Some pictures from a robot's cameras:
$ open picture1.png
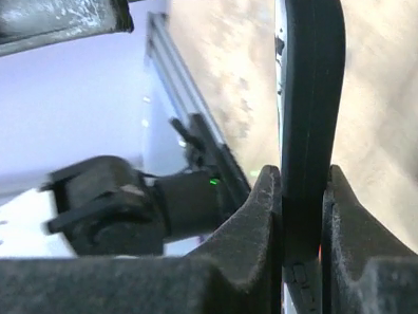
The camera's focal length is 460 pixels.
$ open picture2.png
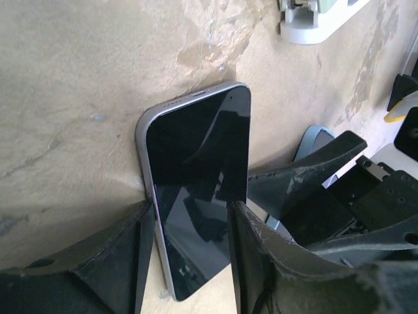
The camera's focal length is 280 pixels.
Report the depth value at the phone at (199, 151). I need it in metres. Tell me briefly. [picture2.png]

Estimated at 0.15 m.

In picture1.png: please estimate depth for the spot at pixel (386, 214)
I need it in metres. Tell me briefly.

That's 0.25 m.

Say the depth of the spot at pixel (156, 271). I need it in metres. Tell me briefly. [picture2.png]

Close to 0.18 m.

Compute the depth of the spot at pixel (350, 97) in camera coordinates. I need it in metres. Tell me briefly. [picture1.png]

Estimated at 0.26 m.

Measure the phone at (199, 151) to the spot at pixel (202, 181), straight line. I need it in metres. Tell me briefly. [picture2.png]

Best guess: 0.02 m.

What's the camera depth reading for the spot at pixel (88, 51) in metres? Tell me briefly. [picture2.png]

That's 0.10 m.

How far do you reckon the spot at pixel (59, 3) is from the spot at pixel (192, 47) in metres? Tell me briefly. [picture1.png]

About 0.37 m apart.

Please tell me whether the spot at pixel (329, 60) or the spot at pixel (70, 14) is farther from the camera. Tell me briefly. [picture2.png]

Farther: the spot at pixel (329, 60)

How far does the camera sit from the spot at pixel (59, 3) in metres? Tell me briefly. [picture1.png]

0.16 m, roughly.

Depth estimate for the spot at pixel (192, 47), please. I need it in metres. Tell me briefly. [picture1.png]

The depth is 0.52 m.

